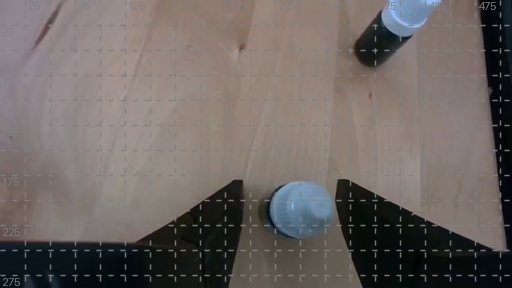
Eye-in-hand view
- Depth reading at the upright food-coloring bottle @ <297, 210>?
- 2.9 in
